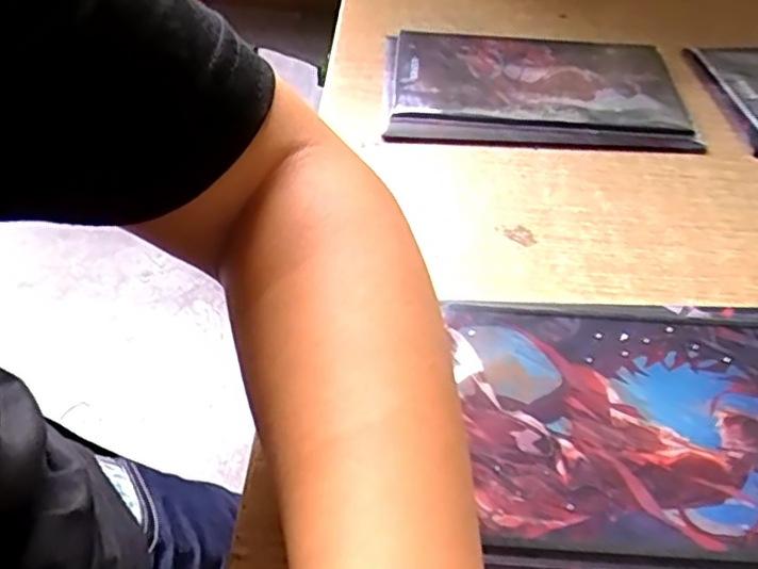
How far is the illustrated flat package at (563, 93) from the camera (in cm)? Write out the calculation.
Opposite edges: (388, 89), (683, 103)
True span ≈ 18.3 cm
Span in pixels = √((683 - 388)² + (103 - 89)²) = 295 px
Focal length ≈ 680 px
Distance from the camera = focal length × true span / span in pixels = 680 × 18.3 / 295 = 42.2 cm
